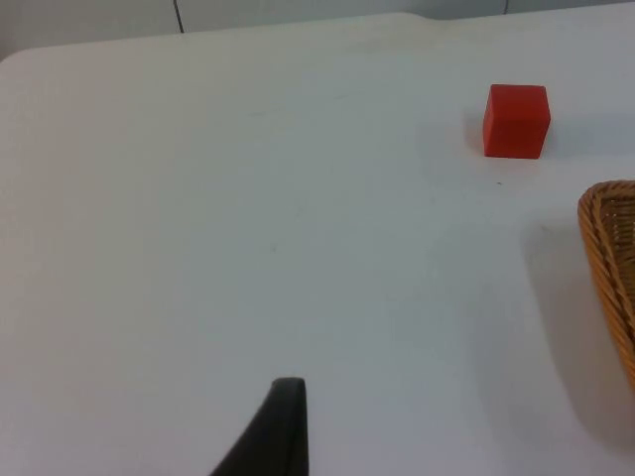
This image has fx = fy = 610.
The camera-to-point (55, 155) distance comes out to 60.5 cm.
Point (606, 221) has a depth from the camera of 45.8 cm.
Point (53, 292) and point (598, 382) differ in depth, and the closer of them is point (598, 382).
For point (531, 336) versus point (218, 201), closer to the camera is point (531, 336).
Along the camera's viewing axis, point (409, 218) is 53.1 cm out.
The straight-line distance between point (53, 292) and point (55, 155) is 17.4 cm.
